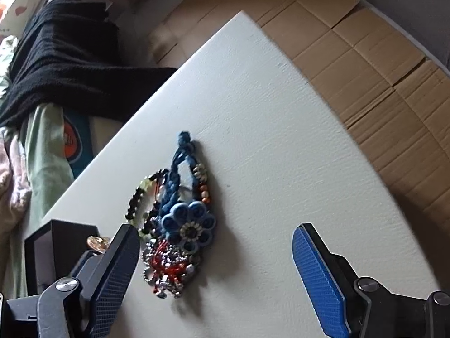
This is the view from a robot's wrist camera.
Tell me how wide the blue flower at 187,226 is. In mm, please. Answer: The width across the blue flower at 187,226 works out to 37 mm.
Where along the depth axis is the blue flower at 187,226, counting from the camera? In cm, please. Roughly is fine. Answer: The camera is separated from the blue flower at 187,226 by 19 cm.
